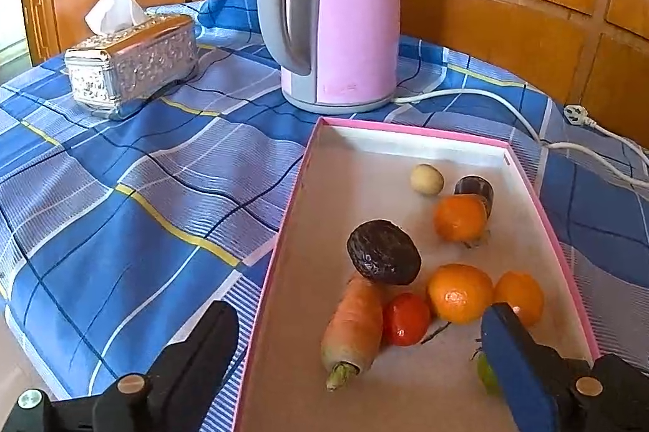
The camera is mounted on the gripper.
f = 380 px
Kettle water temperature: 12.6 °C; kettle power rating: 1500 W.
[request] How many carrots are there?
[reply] There is one carrot.
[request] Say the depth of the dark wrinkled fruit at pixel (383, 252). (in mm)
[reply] approx. 207 mm
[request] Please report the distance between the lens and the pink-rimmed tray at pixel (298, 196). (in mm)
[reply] approx. 279 mm
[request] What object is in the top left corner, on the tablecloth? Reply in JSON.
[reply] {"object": "tissue box"}
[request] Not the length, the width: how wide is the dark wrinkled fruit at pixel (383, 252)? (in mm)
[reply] approx. 44 mm
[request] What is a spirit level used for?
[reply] A spirit level is used to check whether a surface is perfectly horizontal or vertical.
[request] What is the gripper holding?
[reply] The gripper isn't holding anything; its jaws are open.
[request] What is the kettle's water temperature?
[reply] The kettle's water temperature is 12.6 °C.
